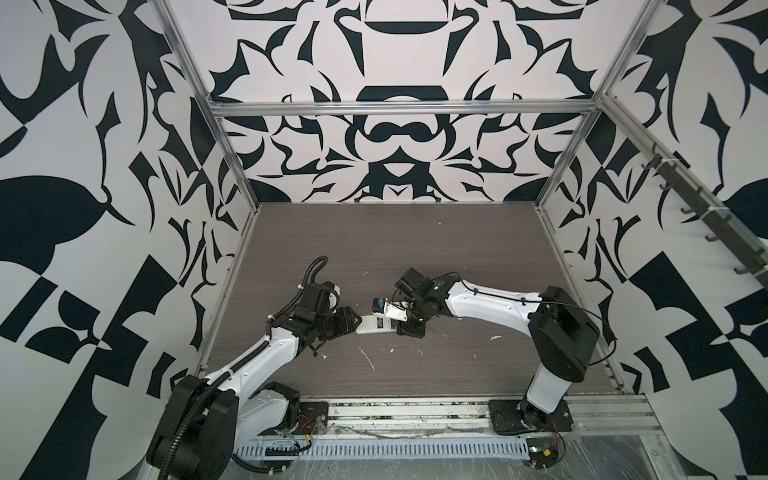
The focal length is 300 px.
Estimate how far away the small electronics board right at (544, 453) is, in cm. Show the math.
Edges: (528, 453), (559, 453)
Real size ≈ 7.6 cm
Apparent size = 559 − 528 = 31 px
Depth = focal length × real size ÷ apparent size = 300 × 7.6 ÷ 31 = 73.5 cm
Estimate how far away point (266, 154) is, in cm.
109.7
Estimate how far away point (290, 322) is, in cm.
63.4
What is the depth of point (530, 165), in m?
1.137
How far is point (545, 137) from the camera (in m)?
1.047
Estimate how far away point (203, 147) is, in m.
0.985
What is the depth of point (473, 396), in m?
0.810
